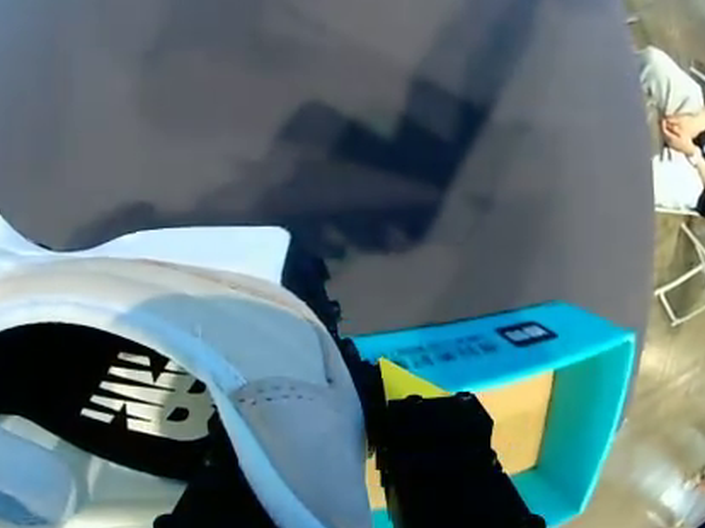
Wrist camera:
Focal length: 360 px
Distance between the spot at pixel (x=557, y=46) and the spot at pixel (x=189, y=79) please
Give it in inches.
18.7
What is the distance between the spot at pixel (x=510, y=162) and the spot at pixel (x=212, y=171), measured point to point? Give it in inches.
13.3
What's the difference between how far the spot at pixel (x=644, y=346) is and how far the spot at pixel (x=557, y=46) is from the camera? Give it in inches.
4.6
What distance separates the spot at pixel (x=212, y=171) from the camera? Give it in inches.
13.7
Checking: how far is the spot at pixel (x=189, y=79) from my camera right now? Give it in inches.
12.8
Depth reading at the spot at pixel (x=510, y=162)? Give it in inches.
15.2
